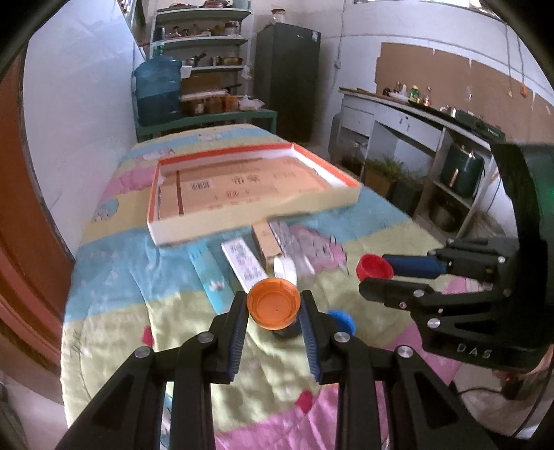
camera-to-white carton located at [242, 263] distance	20 centimetres
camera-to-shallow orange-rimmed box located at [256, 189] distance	32 centimetres
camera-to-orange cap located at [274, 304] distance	12 centimetres
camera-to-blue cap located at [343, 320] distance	16 centimetres
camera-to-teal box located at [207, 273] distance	19 centimetres
